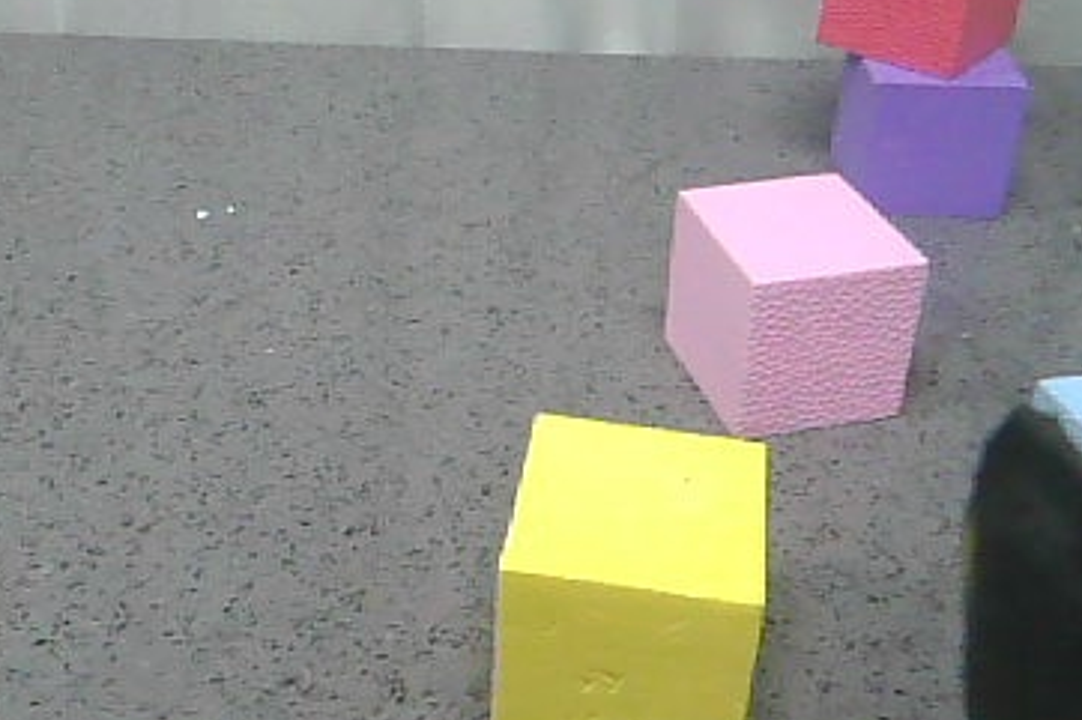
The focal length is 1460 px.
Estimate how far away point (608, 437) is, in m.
0.37
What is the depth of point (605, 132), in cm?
66.4
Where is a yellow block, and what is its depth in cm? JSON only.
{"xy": [632, 601], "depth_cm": 32.7}
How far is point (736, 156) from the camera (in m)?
0.65
